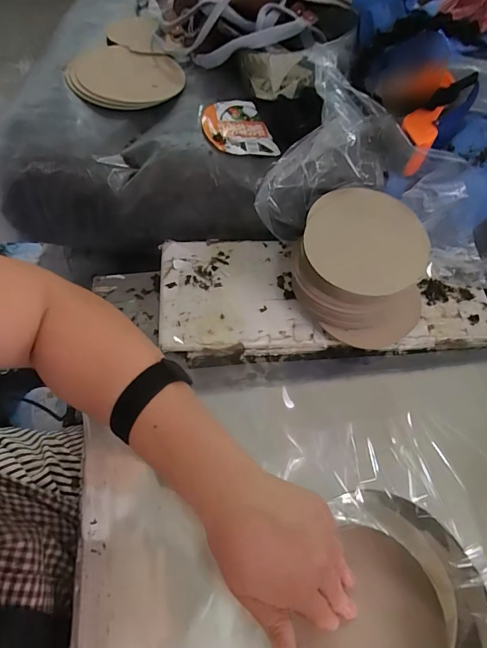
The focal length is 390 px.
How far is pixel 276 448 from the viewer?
428 mm

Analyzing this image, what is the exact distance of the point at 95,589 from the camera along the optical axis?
1.174 feet

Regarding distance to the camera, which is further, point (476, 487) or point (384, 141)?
point (384, 141)

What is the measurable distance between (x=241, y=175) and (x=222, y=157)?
36mm

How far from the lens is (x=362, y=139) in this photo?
51.5cm

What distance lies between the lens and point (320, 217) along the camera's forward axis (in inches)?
18.52

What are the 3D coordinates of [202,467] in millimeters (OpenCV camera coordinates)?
(-32, 111, 297)

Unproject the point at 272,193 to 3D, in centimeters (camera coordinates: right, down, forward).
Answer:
(3.8, -17.1, 51.1)

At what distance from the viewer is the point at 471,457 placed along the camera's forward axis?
0.45 metres

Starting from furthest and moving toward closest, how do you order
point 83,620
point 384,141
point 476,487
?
1. point 384,141
2. point 476,487
3. point 83,620

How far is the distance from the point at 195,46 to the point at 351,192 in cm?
35.0

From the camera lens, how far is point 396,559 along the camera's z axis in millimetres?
380

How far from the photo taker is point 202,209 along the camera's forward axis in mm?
551

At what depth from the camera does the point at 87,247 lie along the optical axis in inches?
24.29

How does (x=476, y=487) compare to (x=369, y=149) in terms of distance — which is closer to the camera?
(x=476, y=487)

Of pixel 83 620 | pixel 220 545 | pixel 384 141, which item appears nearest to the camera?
pixel 220 545

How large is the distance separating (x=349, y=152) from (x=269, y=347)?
0.897 ft

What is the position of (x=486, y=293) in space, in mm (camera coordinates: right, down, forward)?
(351, -44, 563)

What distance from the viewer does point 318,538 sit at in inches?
11.51

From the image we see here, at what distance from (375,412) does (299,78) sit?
46.3cm

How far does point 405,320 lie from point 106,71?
0.57 metres

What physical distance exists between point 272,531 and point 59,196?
19.22 inches
